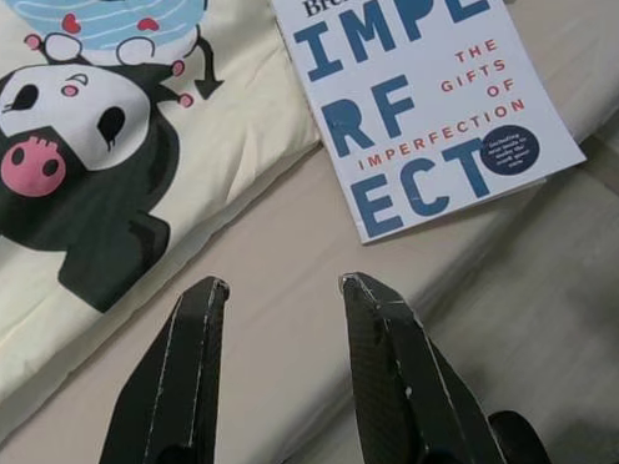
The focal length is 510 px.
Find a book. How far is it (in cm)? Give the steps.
Location: (438, 121)
Endpoints: (316, 117), (519, 38)
Size in pixels = sqrt((519 - 316)^2 + (117 - 38)^2) = 218 px
Real size ≈ 14.0 cm
Depth = focal length * real size / size in pixels = 510 * 14.0 / 218 = 32.8 cm
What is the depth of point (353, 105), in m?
0.346
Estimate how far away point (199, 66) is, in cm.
34.4
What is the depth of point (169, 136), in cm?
33.1
